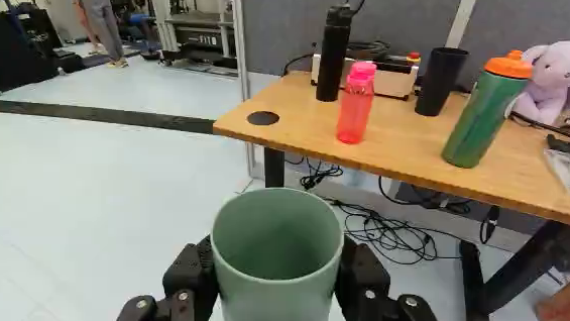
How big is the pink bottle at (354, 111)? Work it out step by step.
Physical size ≈ 17.2 cm
Endpoints: (347, 143), (365, 62)
Apparent size = √((365 − 347)² + (143 − 62)²) = 83 px
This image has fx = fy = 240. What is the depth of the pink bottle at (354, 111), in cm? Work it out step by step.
Depth = focal length × physical size / apparent size = 240 × 17.2 / 83 = 49.7 cm
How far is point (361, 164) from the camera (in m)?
0.53
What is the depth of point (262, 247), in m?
0.18
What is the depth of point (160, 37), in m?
3.21
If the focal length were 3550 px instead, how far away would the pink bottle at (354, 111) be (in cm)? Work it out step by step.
Depth = focal length × physical size / apparent size = 3550 × 17.2 / 83 = 735.7 cm
